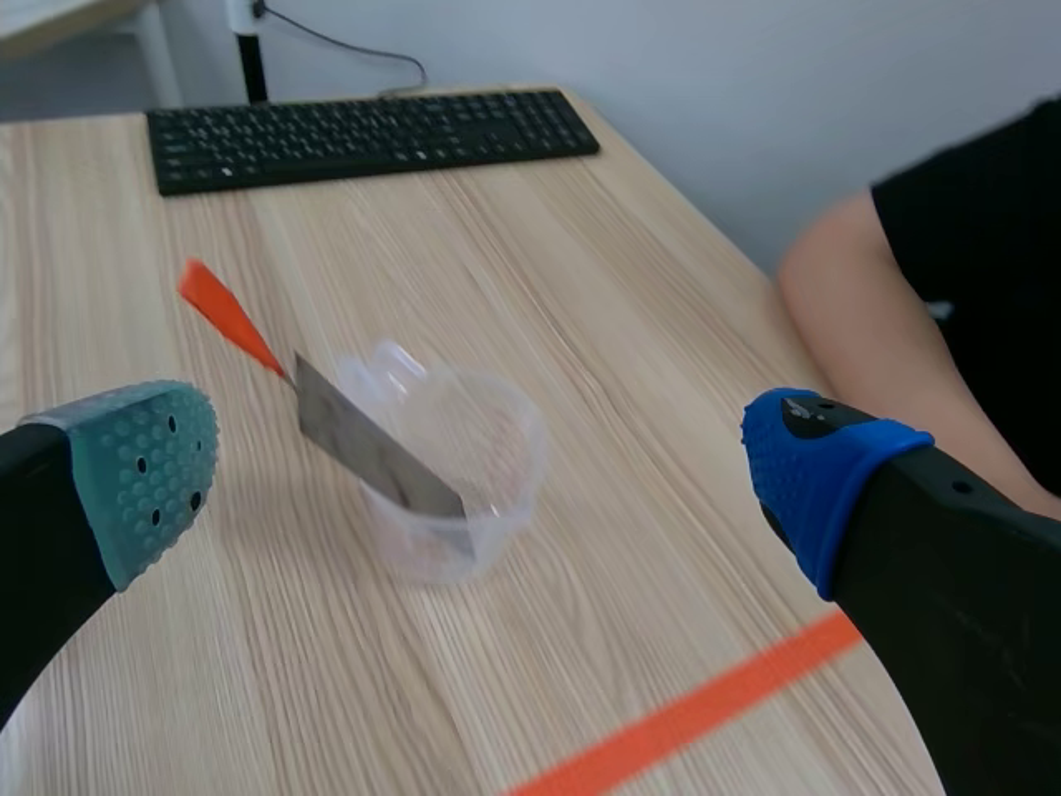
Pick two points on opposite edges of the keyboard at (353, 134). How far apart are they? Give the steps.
True size: about 41.2 cm
Endpoints: (151, 154), (577, 113)
Size in the image = sqrt((577 - 151)^2 + (154 - 113)^2) = 428 px
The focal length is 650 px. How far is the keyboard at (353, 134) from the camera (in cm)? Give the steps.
Distance from the camera = focal length * true size / size in the image = 650 * 41.2 / 428 = 62.6 cm
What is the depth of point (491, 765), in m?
0.294
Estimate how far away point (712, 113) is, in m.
0.747
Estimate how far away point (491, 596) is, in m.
0.348
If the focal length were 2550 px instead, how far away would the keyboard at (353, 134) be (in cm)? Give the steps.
Distance from the camera = focal length * true size / size in the image = 2550 * 41.2 / 428 = 245.5 cm
